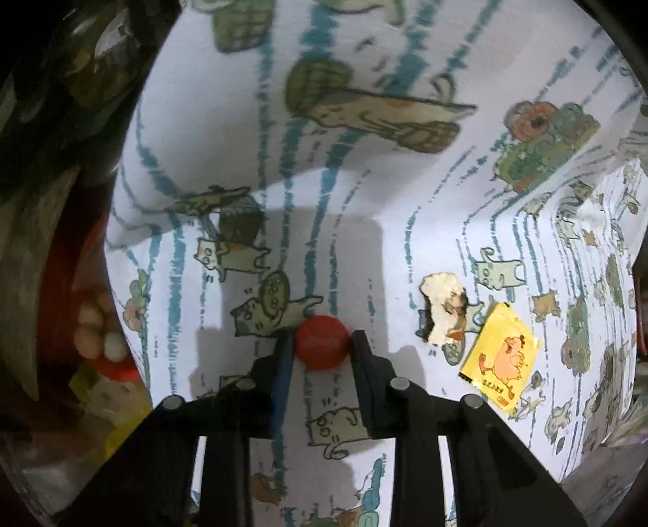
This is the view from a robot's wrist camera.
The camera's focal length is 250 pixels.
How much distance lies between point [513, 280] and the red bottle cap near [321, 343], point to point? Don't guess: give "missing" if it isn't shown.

147 millimeters

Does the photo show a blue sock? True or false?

false

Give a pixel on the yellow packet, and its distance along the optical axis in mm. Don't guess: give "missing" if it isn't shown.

[500, 357], 123 millimeters

